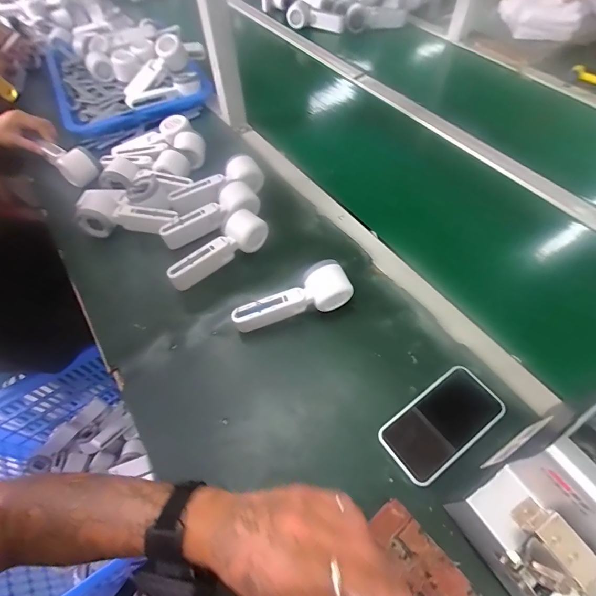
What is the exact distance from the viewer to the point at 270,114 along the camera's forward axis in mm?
1535

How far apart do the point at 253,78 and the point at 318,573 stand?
1.54 metres

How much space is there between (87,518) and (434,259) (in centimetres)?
147.2

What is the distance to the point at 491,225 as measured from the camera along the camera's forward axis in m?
1.39

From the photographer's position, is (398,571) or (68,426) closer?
(398,571)

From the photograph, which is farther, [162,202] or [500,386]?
[162,202]

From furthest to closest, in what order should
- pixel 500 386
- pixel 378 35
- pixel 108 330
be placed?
1. pixel 378 35
2. pixel 108 330
3. pixel 500 386

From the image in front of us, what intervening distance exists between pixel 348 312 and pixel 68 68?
0.91 meters

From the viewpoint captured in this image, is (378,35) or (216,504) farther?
(378,35)

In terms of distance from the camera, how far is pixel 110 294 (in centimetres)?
57.0

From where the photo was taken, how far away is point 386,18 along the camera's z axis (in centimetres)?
105.4

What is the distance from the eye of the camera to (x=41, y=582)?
76.5 centimetres

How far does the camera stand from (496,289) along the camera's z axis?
145.6 centimetres

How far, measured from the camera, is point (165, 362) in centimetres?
49.1

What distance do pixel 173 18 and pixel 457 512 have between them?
5.390 ft

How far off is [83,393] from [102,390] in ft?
0.16

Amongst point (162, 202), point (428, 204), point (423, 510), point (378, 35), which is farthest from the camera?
point (428, 204)

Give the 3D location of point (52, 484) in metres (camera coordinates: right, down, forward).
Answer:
(-0.235, 0.179, 0.346)

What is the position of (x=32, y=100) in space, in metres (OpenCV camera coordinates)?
(-0.672, -0.498, 0.912)

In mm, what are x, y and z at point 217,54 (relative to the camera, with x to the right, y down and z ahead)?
(-151, -455, 674)

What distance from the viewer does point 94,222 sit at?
59.4cm

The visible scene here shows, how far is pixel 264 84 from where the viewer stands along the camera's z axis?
142.7cm

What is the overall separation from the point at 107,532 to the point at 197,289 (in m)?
0.33
